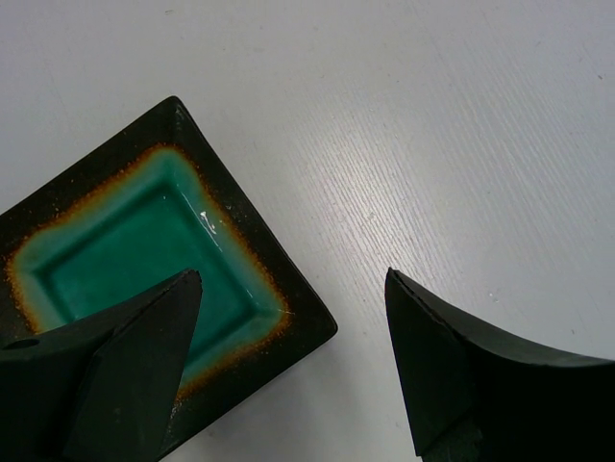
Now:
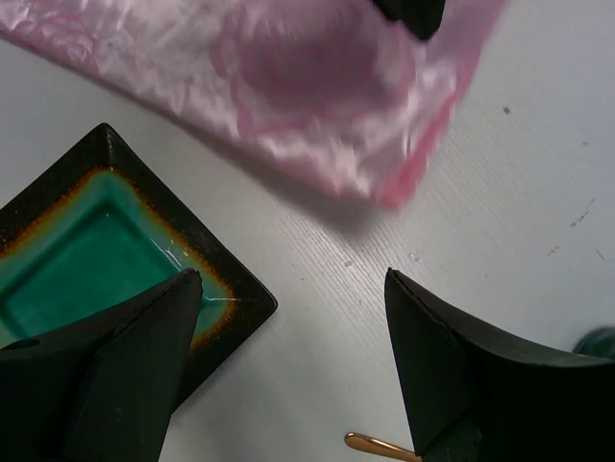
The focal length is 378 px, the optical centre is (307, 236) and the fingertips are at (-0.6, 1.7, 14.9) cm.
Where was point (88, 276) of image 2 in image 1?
[137, 261]
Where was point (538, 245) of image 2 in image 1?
out of view
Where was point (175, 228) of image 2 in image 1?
[236, 225]
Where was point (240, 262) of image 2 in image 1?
[301, 273]
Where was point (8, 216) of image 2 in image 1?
[63, 184]
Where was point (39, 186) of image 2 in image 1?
[98, 156]
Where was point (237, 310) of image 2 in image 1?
[291, 326]
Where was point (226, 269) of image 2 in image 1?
[285, 280]
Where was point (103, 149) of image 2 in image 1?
[169, 125]
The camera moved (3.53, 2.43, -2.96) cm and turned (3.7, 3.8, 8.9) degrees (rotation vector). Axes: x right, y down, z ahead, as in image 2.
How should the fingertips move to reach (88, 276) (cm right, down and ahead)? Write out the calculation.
In image 1: (137, 261)
Lens distortion: small
Without the rotation = (137, 261) rotated by (-3.7, -3.8, -8.9) degrees = (112, 316)
Parallax in y = 316 - 276 = 40 px
Pixels from centre = 316 - 236 = 80 px
Depth = (focal length · move down - pixels from centre · move ahead) / parallax = (378 · 2.43 - 80 · (-2.96)) / 40 = (918.54 - (-236.8)) / 40 = 1155.34 / 40 = 28.9 cm
Right of the camera ≈ -16.9 cm
Down from the camera ≈ 3.1 cm
From the fingertips = (right, down, depth) - fingertips = (-16.9, 3.1, 28.9) - (-0.6, 1.7, 14.9) = (-16.3, 1.4, 14.0) cm
Is that point where the fingertips would close? no
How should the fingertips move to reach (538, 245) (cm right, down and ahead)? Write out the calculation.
In image 1: out of view, so can't triangulate
Depth ≈ 30.3 cm
Right of the camera ≈ 18.7 cm
Down from the camera ≈ 0.7 cm
From the fingertips = (right, down, depth) - fingertips = (18.7, 0.7, 30.3) - (-0.6, 1.7, 14.9) = (19.3, -1.0, 15.4) cm
Is that point where the fingertips would close? no
